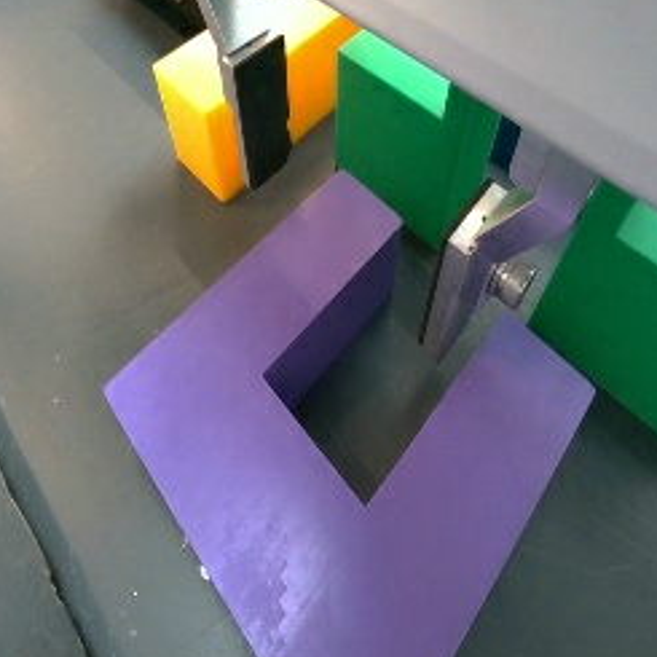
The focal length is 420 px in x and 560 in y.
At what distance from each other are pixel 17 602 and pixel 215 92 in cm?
14.3

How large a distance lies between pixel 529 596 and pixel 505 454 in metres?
0.038

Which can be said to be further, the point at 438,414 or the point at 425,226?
the point at 425,226

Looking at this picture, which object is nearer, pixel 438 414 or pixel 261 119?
pixel 438 414

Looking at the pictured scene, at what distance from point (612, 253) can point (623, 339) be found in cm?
2.4

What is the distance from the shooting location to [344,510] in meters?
0.104

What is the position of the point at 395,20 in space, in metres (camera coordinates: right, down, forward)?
(0.012, -0.041, 0.074)

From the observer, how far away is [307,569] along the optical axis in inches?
3.86

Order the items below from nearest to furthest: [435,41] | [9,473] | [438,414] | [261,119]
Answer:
[435,41]
[438,414]
[9,473]
[261,119]

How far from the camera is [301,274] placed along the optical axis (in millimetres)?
135

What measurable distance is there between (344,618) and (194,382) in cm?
6.2

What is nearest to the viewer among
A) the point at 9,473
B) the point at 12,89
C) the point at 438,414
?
the point at 438,414

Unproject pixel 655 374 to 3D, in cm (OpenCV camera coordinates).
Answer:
(10.4, 1.1, 13.3)

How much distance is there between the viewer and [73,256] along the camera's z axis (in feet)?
0.587

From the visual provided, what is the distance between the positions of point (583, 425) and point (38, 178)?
250 millimetres

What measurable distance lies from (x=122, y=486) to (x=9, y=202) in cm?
13.1

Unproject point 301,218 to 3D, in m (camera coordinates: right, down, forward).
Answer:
(-0.009, -0.029, 0.146)

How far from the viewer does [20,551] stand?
0.116 m

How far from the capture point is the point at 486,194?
0.401 feet

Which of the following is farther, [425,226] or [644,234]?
[425,226]

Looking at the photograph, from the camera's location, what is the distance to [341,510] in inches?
4.09

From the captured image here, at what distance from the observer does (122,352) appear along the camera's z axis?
158 millimetres

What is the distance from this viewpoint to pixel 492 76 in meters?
0.066
